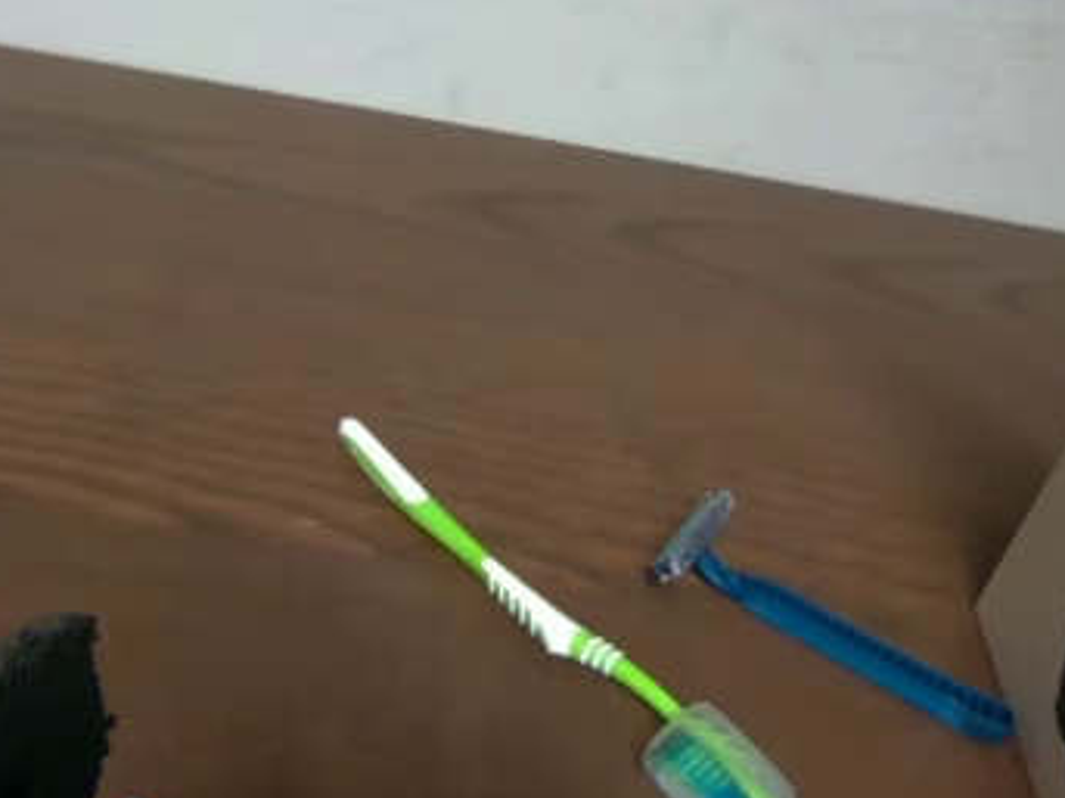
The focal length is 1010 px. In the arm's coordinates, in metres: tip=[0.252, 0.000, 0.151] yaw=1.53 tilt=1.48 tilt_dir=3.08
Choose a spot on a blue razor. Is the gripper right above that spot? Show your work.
Blue razor: pixel (836, 638)
Spot straight below the gripper: below the image
Offset right in the image ≈ 0.120 m
Offset up in the image ≈ 0.152 m
Image right, in the arm's axes = (cos(yaw), sin(yaw)) = (cos(1.53), sin(1.53)) = (0.041, 0.999)
Image up, in the arm's axes = (-sin(yaw), cos(yaw)) = (-0.999, 0.041)
Move = offset right · image right + offset up · image up = 0.120 · (0.041, 0.999) + 0.152 · (-0.999, 0.041) = (-0.147, 0.126) m
Target = tip + move = (0.252, 0.000) + (-0.147, 0.126) = (0.105, 0.126) m
Distance to move = √((-0.147)² + 0.126²) = 0.194 m
Lined up (within 0.02 m)? 0.194 ≥ 0.02, so no
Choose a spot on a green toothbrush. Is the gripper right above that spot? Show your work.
Green toothbrush: pixel (510, 597)
Spot straight below the gripper: below the image
Offset right in the image ≈ 0.016 m
Offset up in the image ≈ 0.151 m
Image right, in the arm's axes = (cos(yaw), sin(yaw)) = (cos(1.53), sin(1.53)) = (0.041, 0.999)
Image up, in the arm's axes = (-sin(yaw), cos(yaw)) = (-0.999, 0.041)
Move = offset right · image right + offset up · image up = 0.016 · (0.041, 0.999) + 0.151 · (-0.999, 0.041) = (-0.150, 0.022) m
Target = tip + move = (0.252, 0.000) + (-0.150, 0.022) = (0.102, 0.022) m
Distance to move = √((-0.150)² + 0.022²) = 0.152 m
Lined up (within 0.02 m)? 0.152 ≥ 0.02, so no
